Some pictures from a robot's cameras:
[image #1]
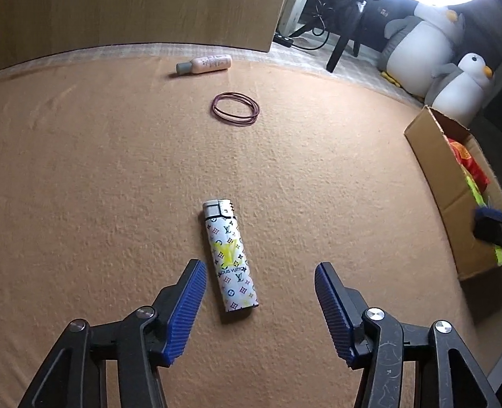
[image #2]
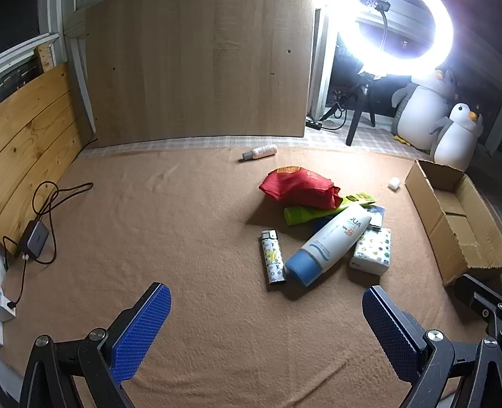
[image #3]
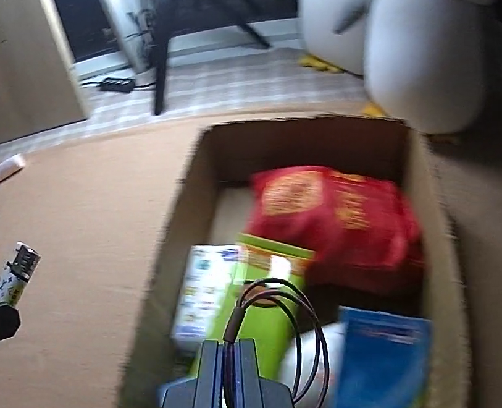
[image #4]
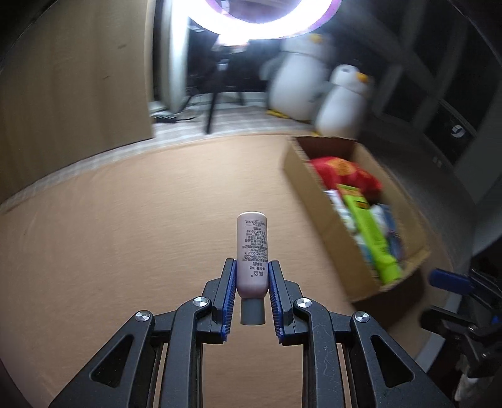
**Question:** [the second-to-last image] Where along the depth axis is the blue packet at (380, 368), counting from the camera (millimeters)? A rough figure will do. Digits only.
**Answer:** 190

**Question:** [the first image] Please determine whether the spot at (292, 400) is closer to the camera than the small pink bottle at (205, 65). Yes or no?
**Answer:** Yes

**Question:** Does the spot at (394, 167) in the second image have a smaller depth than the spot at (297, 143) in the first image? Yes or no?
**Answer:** No

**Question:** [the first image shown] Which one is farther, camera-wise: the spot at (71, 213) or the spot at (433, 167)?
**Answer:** spot at (433, 167)

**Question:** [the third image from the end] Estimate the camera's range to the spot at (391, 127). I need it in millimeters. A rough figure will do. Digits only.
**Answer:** 601

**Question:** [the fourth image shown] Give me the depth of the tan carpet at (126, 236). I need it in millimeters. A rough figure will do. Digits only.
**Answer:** 218

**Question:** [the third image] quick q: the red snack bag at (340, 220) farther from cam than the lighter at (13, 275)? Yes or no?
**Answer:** Yes

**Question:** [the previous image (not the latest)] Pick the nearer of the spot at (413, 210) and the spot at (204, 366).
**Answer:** spot at (204, 366)

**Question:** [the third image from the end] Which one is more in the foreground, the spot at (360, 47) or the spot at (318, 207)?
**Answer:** spot at (318, 207)

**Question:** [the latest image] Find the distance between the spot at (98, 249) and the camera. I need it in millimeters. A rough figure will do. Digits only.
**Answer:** 197

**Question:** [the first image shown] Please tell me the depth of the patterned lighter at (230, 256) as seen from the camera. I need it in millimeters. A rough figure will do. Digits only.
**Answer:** 168

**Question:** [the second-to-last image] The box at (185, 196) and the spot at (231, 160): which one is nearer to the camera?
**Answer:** box at (185, 196)

